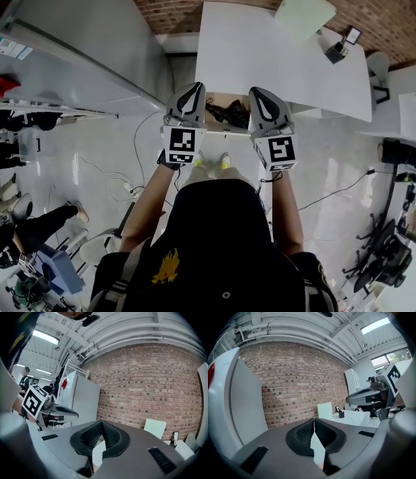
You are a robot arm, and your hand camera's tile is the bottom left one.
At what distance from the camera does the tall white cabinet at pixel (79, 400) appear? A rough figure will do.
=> 56 cm
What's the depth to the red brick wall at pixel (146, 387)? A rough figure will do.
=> 55 cm
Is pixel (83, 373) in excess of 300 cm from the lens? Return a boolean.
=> false
